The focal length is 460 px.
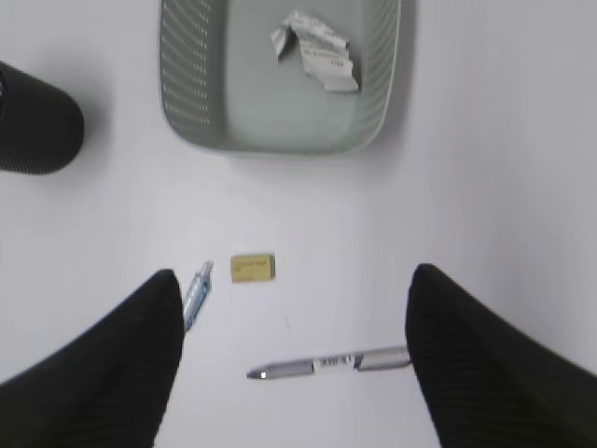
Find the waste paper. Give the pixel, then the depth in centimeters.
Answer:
(315,50), 37.6 centimeters

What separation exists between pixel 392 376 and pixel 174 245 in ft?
0.686

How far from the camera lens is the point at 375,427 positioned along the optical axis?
378mm

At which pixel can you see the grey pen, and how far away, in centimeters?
(326, 364), 37.5 centimeters

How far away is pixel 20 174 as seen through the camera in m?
0.385

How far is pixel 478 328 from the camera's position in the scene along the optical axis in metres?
0.087

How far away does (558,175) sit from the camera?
0.373 metres

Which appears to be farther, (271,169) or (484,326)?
(271,169)

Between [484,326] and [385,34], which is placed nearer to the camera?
[484,326]

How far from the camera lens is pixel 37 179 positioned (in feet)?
1.262

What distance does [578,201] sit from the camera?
1.224ft

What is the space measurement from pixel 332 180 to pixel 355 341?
134mm

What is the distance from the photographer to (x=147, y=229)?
0.381m

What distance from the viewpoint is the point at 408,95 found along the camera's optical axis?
0.376 m

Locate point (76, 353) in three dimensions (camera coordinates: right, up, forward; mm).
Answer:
(-39, -26, 80)

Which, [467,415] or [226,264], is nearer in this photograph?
[467,415]

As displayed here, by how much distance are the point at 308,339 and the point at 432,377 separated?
0.935ft

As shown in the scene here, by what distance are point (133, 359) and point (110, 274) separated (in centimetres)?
32.0

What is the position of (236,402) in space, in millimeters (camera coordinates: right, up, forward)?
(-53, -162, 380)
